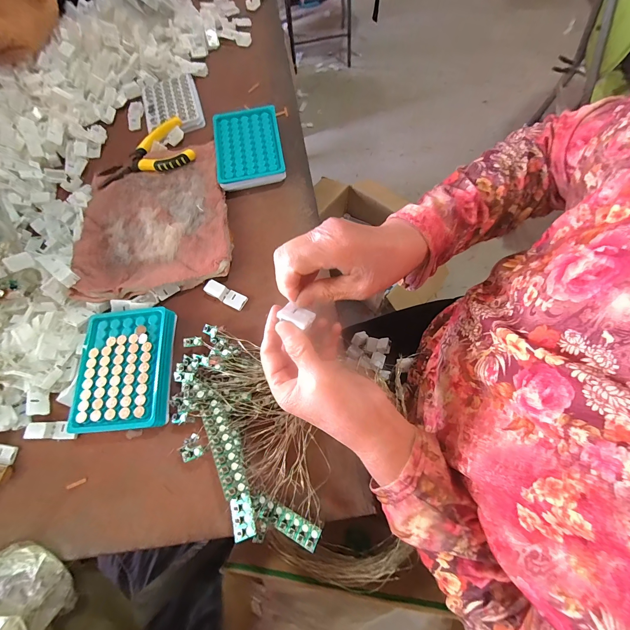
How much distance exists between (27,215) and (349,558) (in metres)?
0.732

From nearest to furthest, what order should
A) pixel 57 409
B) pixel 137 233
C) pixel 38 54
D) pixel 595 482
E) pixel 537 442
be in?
pixel 595 482 → pixel 537 442 → pixel 57 409 → pixel 137 233 → pixel 38 54

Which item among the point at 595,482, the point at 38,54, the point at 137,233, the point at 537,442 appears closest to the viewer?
the point at 595,482

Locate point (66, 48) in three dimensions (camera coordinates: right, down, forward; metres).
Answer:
(-0.407, -0.437, 0.486)

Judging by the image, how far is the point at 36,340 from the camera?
0.340 m

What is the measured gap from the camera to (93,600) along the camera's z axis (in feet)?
1.157

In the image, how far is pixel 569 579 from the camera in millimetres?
159

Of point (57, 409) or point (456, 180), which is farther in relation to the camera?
point (57, 409)

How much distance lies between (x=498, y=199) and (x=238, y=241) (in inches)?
12.00

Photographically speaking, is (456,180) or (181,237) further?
(181,237)

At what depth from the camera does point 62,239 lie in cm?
42.8

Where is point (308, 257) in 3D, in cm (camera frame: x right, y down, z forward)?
(-0.5, -4.1, 21.2)

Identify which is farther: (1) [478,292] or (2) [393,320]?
(2) [393,320]

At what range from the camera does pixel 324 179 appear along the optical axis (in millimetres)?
1172

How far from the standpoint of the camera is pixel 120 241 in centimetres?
41.3

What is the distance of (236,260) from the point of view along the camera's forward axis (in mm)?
395

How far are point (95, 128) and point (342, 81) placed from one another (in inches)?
56.06

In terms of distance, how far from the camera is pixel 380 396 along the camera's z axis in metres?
0.243

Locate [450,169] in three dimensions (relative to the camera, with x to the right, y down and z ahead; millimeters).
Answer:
(604, -648, 1322)

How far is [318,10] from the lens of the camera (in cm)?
161.0

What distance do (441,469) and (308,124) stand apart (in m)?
1.647

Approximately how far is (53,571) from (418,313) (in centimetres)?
58.5

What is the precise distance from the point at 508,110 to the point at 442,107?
320 millimetres
